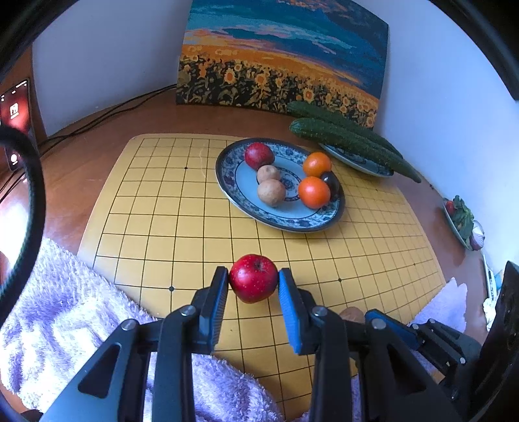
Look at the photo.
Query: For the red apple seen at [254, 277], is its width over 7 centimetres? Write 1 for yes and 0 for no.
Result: 0
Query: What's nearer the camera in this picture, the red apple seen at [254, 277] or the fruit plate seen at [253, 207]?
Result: The red apple
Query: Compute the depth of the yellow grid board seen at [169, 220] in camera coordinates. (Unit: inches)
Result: Roughly 6.4 inches
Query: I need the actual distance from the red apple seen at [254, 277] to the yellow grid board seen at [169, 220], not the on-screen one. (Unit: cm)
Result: Roughly 9.7 centimetres
